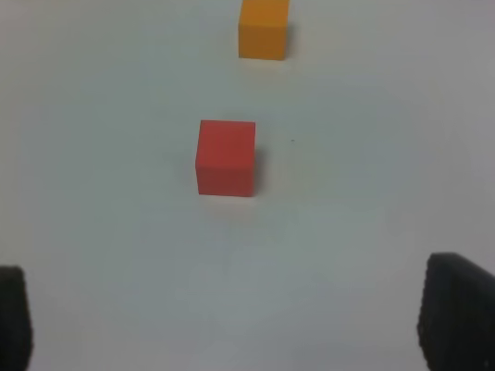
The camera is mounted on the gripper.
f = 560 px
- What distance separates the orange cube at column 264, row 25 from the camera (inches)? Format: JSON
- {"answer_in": 18.4}
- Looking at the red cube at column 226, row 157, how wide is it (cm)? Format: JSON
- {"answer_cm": 4.0}
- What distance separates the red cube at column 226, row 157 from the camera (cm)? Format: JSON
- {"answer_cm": 38.7}
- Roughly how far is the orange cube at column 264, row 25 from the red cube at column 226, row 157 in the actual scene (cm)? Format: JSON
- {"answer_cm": 13.9}
